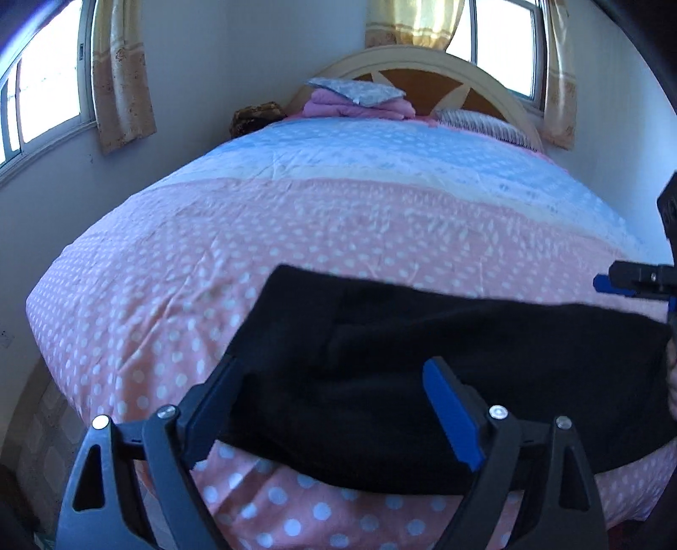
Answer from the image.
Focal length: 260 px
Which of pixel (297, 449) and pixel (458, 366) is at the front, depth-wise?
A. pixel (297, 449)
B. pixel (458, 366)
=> A.
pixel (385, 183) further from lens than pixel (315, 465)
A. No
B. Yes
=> B.
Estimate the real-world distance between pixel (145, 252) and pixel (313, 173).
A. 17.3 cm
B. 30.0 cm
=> B.
